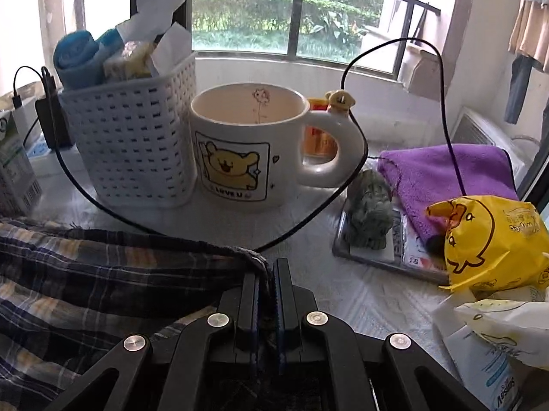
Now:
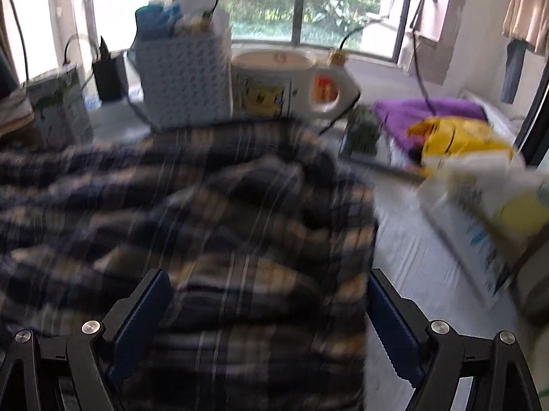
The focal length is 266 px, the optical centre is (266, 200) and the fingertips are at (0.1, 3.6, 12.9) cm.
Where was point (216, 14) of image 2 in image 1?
[167, 41]
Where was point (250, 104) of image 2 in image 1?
[215, 171]
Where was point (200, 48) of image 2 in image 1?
[139, 96]
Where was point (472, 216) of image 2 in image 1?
[496, 349]
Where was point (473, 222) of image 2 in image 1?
[497, 356]
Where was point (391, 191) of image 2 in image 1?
[398, 302]
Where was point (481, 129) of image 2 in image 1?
[522, 216]
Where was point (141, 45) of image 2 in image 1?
[66, 92]
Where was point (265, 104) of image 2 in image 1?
[234, 172]
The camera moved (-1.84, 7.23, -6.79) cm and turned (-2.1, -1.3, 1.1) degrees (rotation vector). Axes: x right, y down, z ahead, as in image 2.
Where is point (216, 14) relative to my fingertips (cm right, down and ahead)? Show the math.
In image 1: (167, 41)
Lens distortion: too large to triangulate
Estimated depth ≈ 21.7 cm
Right of the camera ≈ -5.0 cm
Down from the camera ≈ -18.8 cm
Offset = (right, down, depth) - fingertips = (-5.0, -18.8, 21.7) - (0.1, 3.6, 12.9) = (-5.1, -22.4, 8.8) cm
If I closed now, would that point be between the fingertips? no
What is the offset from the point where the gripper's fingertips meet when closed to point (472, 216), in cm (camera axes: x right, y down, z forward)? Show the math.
In image 1: (496, 349)
Lens distortion: too large to triangulate
Estimated depth ≈ 16.3 cm
Right of the camera ≈ 16.2 cm
Down from the camera ≈ 1.3 cm
Offset = (right, down, depth) - fingertips = (16.2, 1.3, 16.3) - (0.1, 3.6, 12.9) = (16.1, -2.3, 3.4) cm
If I closed now, would that point be between the fingertips? no
